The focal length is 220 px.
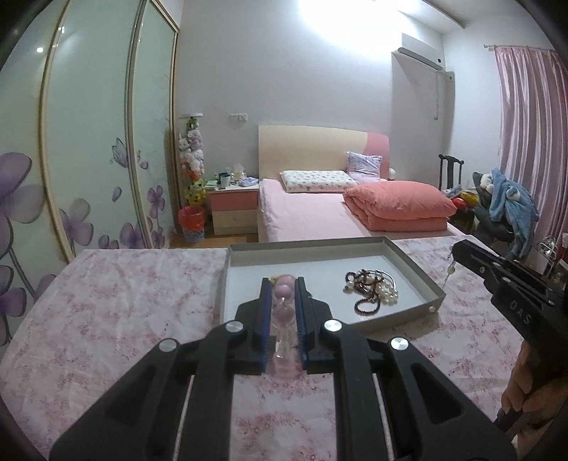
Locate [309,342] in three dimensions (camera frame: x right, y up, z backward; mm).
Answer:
(9, -41, -72)

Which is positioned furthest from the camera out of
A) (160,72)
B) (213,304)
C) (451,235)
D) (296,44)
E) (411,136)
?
(411,136)

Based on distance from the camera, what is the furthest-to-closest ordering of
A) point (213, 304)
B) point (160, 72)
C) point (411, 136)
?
point (411, 136) > point (160, 72) > point (213, 304)

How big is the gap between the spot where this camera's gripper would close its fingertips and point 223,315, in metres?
0.156

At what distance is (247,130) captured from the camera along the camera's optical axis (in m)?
1.966

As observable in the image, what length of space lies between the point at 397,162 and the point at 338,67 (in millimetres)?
1322

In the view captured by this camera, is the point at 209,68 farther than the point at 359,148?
No

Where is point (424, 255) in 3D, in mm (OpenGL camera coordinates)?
(318, -55, -417)

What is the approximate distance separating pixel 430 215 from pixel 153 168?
2046 millimetres

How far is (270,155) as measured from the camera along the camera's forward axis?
2.042 m

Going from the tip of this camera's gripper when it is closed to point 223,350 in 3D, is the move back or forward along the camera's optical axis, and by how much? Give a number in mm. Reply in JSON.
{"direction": "back", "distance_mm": 68}

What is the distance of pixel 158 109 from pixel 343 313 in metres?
2.009

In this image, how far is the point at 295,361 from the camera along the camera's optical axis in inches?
3.87

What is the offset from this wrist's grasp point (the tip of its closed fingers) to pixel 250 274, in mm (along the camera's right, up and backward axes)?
(-55, -38, -230)

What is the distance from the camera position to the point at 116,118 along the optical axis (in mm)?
895

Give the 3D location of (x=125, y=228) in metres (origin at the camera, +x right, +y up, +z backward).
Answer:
(-1.004, 0.015, -1.120)

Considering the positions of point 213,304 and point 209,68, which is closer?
point 213,304

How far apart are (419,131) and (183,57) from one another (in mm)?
2857

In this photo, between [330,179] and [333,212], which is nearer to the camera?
[333,212]

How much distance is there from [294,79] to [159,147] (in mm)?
1443

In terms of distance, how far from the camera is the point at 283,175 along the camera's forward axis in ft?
6.506

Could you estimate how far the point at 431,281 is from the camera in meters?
0.289

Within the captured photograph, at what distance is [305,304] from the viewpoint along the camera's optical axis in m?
0.094

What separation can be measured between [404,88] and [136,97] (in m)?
2.773

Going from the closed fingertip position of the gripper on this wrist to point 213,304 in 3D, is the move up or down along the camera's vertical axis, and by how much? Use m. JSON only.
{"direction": "down", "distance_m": 0.071}

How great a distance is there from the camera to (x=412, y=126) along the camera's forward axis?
2135mm

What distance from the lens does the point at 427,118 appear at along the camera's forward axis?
211.4 centimetres
